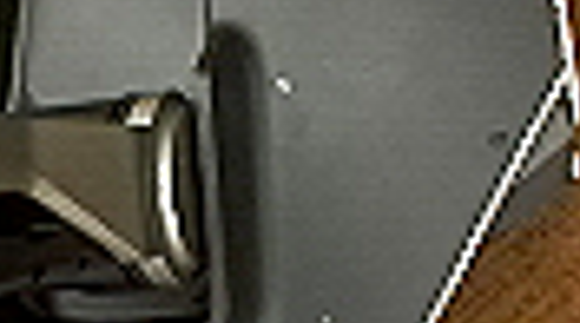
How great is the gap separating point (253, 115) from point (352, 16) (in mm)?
94

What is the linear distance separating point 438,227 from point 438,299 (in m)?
0.04

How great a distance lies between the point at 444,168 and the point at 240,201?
13.2cm

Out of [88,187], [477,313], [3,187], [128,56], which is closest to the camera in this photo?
[3,187]

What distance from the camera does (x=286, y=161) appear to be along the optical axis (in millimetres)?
394

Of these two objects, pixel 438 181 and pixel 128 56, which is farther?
pixel 128 56

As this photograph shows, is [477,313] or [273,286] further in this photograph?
[477,313]

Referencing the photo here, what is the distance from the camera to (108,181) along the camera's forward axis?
11.98 inches

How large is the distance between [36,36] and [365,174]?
32.5 cm

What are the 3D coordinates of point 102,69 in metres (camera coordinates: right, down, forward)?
(-0.159, -0.078, 0.490)

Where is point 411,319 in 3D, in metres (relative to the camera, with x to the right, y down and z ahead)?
(0.074, 0.098, 0.374)

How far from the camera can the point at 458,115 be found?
38.6 centimetres

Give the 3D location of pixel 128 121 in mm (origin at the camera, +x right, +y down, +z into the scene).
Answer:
(-98, -24, 352)

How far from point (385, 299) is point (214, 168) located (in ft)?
0.45

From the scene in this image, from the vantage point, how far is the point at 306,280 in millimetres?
383

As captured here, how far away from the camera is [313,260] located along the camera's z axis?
0.38 m

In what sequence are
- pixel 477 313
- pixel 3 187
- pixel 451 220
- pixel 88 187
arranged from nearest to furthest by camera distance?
pixel 3 187, pixel 88 187, pixel 451 220, pixel 477 313

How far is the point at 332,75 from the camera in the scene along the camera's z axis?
1.320 ft

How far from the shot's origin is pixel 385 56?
0.40m

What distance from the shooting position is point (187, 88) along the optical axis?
0.41 metres

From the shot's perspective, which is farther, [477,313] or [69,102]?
[477,313]

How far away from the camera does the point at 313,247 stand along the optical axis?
0.39m

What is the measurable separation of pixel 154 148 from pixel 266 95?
0.10m
